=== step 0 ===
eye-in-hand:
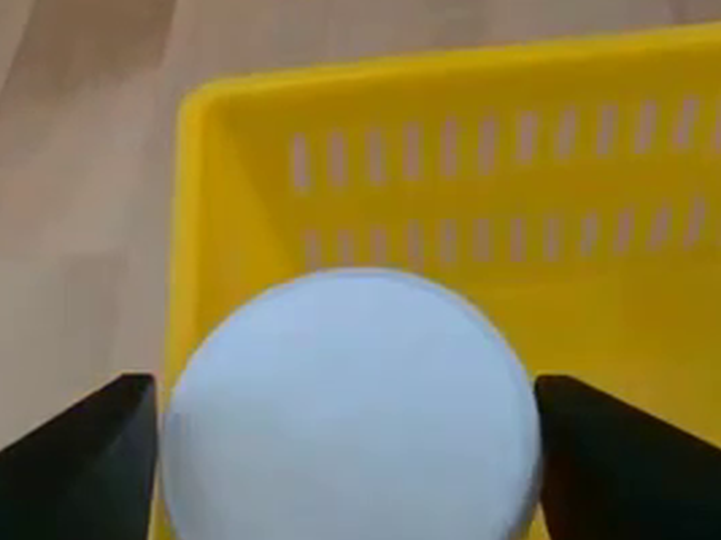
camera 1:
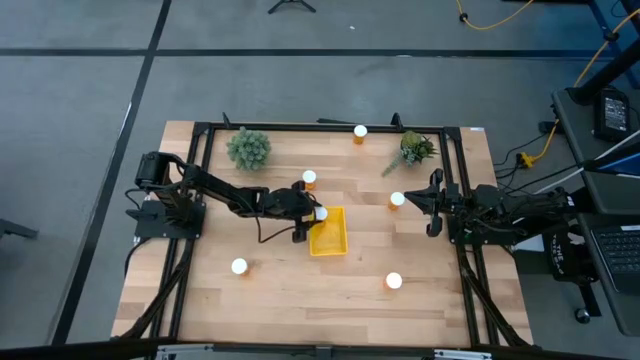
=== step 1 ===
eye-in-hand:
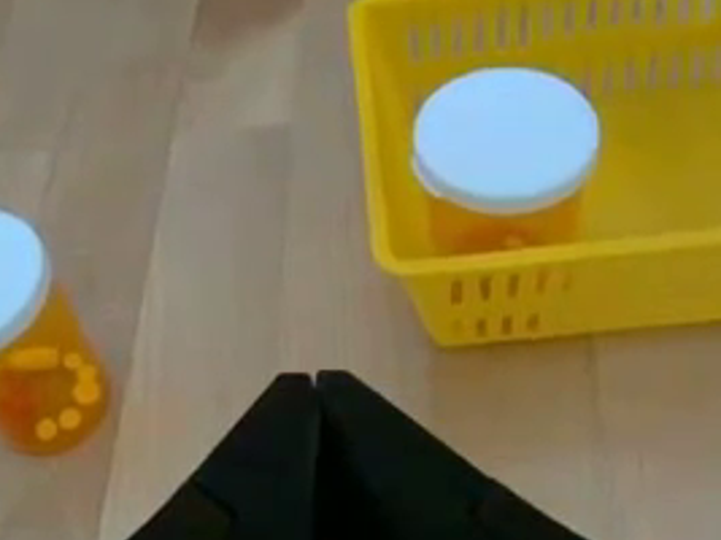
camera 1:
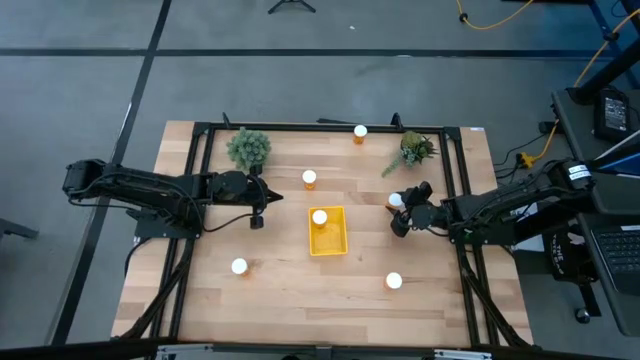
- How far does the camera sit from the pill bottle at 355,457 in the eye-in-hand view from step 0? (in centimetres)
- Roughly 9.6 centimetres.
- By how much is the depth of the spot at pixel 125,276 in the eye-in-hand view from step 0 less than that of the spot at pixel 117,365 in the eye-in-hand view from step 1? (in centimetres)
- 7.0 centimetres.
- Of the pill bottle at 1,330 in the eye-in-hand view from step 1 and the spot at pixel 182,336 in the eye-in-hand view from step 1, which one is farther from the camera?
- The spot at pixel 182,336 in the eye-in-hand view from step 1.
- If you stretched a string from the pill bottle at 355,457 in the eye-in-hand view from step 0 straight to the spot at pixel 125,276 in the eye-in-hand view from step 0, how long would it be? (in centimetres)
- Roughly 12.3 centimetres.
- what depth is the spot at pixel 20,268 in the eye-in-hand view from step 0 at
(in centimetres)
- Roughly 20.6 centimetres.
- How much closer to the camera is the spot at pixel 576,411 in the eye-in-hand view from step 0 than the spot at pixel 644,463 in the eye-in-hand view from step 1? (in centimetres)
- 14.5 centimetres.
